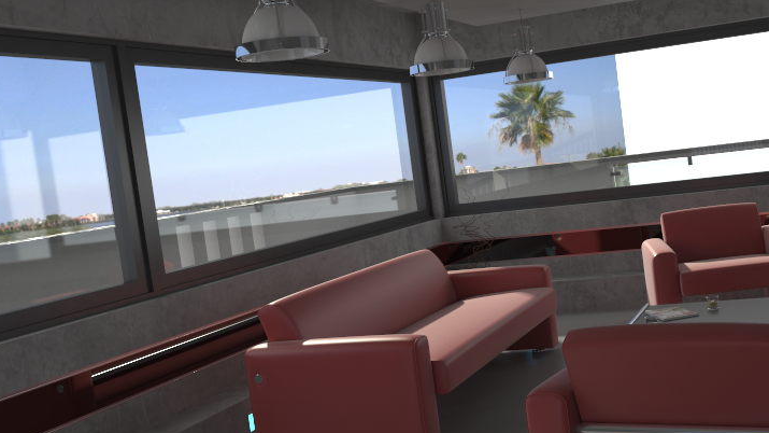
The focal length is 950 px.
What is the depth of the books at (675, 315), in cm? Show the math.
Edges: (645, 319), (698, 313)
Physical span ≈ 33.6 cm
Span in the image = √((698 - 645)² + (319 - 313)²) = 53 px
Depth = focal length × physical span / span in the image = 950 × 33.6 / 53 = 602.3 cm
